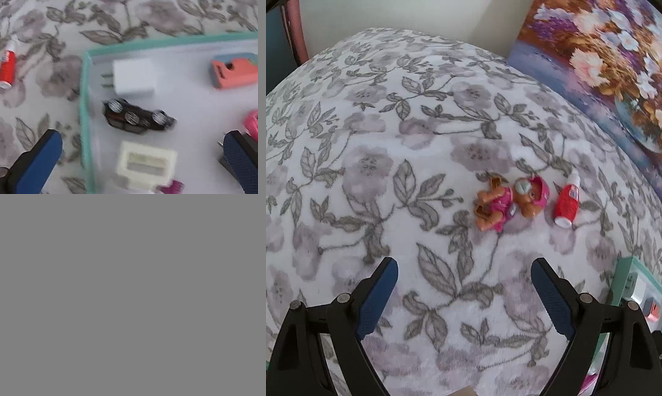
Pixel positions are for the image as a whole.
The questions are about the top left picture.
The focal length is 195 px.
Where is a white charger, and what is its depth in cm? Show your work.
Pixel: (135, 76)
Endpoints: (113, 79), (155, 77)
Apparent size = √((155 - 113)² + (79 - 77)²) = 42 px
True size ≈ 4.5 cm
Depth = focal length × true size / apparent size = 195 × 4.5 / 42 = 20.9 cm
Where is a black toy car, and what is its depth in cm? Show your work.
Pixel: (137, 118)
Endpoints: (103, 108), (169, 128)
Apparent size = √((169 - 103)² + (128 - 108)²) = 69 px
True size ≈ 6.7 cm
Depth = focal length × true size / apparent size = 195 × 6.7 / 69 = 18.9 cm
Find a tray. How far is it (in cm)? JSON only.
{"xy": [84, 136], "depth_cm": 17.6}
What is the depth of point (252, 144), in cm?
16.7
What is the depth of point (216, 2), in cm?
28.9
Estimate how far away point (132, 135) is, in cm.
20.2
